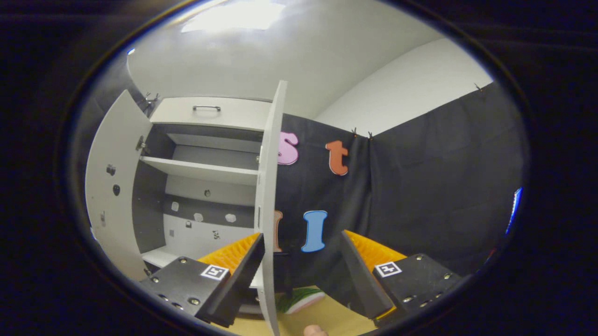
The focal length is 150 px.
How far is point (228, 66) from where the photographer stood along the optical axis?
1526mm

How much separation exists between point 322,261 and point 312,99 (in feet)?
9.314

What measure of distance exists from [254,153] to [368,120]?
56.89 inches

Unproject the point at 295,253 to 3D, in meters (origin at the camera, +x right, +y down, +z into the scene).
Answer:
(-0.019, 0.534, 0.741)

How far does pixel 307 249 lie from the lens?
770 millimetres

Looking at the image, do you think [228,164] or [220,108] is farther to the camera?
[228,164]

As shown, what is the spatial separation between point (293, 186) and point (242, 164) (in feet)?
1.009

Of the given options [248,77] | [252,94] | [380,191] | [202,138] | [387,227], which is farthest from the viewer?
[252,94]

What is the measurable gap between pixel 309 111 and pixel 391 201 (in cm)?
276.0

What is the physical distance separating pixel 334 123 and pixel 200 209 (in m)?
2.249

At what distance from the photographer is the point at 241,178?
51.1 cm

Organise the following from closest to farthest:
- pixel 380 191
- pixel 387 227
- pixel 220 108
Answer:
pixel 220 108
pixel 387 227
pixel 380 191

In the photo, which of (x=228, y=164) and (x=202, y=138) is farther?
(x=228, y=164)

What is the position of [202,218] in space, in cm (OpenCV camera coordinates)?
(-46.8, 26.0, 58.7)

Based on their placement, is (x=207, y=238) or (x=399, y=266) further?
(x=207, y=238)

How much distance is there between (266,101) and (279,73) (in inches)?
75.85

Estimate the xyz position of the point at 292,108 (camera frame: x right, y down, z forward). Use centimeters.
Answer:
(-13.8, -146.3, 286.4)

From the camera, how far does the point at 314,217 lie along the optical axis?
82.5cm

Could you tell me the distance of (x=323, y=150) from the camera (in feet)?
3.177

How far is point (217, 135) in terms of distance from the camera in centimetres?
49.3

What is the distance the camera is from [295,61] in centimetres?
163.1

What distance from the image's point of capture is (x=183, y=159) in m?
0.587

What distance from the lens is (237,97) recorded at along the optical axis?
49.4 centimetres
